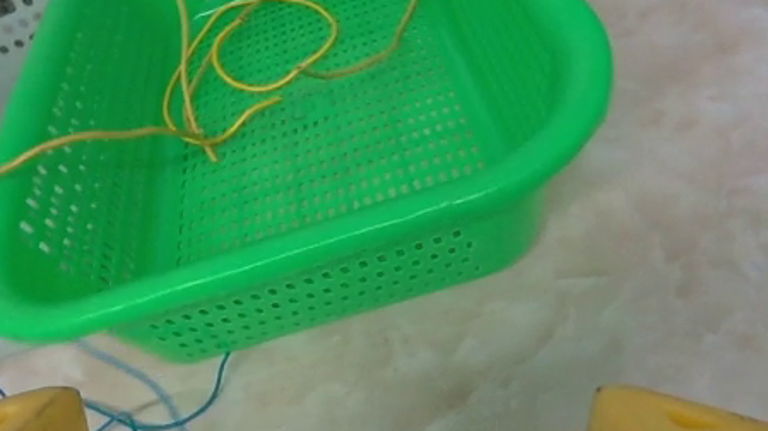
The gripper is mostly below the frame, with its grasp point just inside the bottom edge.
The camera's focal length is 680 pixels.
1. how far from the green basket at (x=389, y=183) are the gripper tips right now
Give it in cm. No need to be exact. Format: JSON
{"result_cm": 26}
